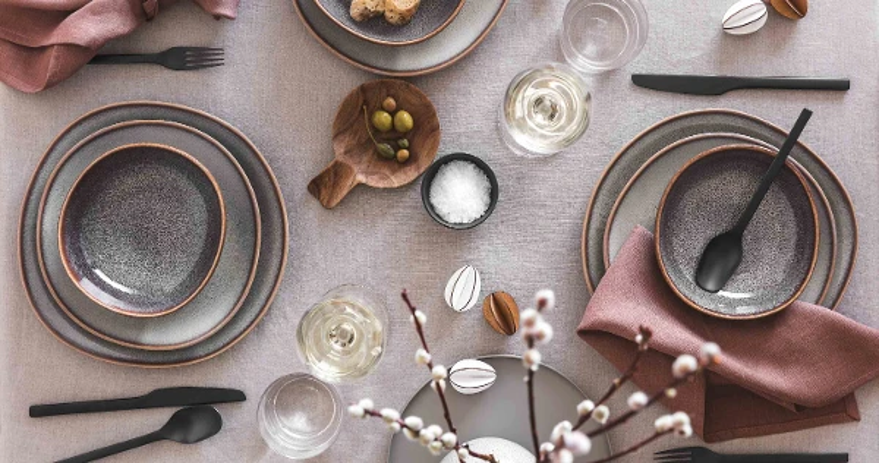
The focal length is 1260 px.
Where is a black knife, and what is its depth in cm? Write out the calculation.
Position in the image: (144, 402)
Endpoints: (31, 410), (243, 393)
Size in the image = sqrt((243 - 31)^2 + (410 - 393)^2) = 213 px
Actual size ≈ 21.4 cm
Depth = focal length * actual size / size in the image = 1260 * 21.4 / 213 = 126.6 cm
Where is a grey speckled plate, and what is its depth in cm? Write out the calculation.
Position in the image: (698, 128)
Endpoints: (601, 178), (850, 198)
Size in the image = sqrt((850 - 601)^2 + (198 - 178)^2) = 250 px
Actual size ≈ 25.0 cm
Depth = focal length * actual size / size in the image = 1260 * 25.0 / 250 = 126.0 cm
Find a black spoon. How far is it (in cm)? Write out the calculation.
Position in the image: (731, 241)
Endpoints: (703, 289), (809, 110)
Size in the image = sqrt((809 - 703)^2 + (289 - 110)^2) = 208 px
Actual size ≈ 20.4 cm
Depth = focal length * actual size / size in the image = 1260 * 20.4 / 208 = 123.6 cm
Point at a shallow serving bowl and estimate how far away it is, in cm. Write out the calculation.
Position in the image: (142, 229)
Endpoints: (107, 308), (179, 150)
Size in the image = sqrt((179 - 107)^2 + (308 - 150)^2) = 174 px
Actual size ≈ 17.2 cm
Depth = focal length * actual size / size in the image = 1260 * 17.2 / 174 = 124.6 cm
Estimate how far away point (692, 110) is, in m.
1.269
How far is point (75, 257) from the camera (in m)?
1.235
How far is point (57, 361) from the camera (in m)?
1.277
